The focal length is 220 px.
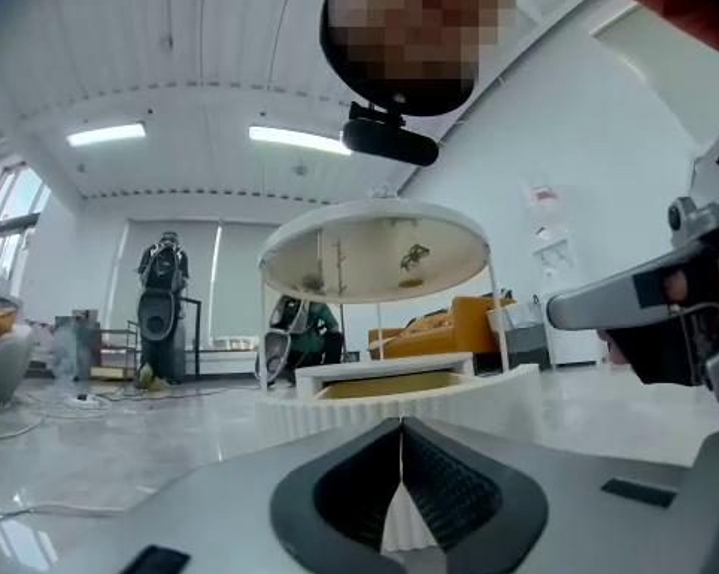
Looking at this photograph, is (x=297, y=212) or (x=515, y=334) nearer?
(x=515, y=334)

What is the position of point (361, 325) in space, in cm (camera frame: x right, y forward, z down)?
(2.9, 365.0, 63.2)

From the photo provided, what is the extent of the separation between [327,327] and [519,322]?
1.61m

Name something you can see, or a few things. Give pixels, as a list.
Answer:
- round white tabletop (378, 243)

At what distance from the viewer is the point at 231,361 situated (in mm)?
2917

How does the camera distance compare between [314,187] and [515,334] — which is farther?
[314,187]

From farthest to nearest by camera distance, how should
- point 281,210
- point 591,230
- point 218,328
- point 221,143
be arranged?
point 281,210 > point 218,328 > point 221,143 > point 591,230

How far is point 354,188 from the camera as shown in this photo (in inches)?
144.37

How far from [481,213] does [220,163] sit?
3.45m

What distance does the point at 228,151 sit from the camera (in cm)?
269.3

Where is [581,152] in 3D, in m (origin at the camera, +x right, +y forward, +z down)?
(1.528, 1.034, -1.032)

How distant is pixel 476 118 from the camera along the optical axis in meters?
2.00

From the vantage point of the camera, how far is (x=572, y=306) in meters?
0.11

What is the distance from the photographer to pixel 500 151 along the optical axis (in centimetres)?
173.8

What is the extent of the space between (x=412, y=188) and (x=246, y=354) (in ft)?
11.11

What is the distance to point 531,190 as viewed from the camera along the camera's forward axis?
121.5cm

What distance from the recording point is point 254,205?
368.2 cm

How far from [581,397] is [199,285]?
4256mm
